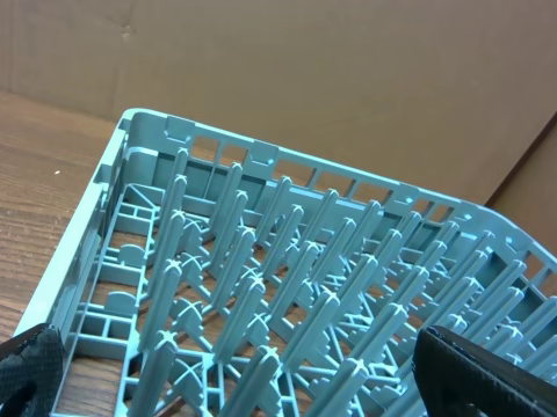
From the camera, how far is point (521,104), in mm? 615 mm
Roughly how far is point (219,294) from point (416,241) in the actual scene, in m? 0.282 m
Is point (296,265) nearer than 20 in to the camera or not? Yes
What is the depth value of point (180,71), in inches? 21.0 in
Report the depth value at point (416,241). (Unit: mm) 483 mm
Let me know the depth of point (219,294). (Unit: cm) 30.3 cm
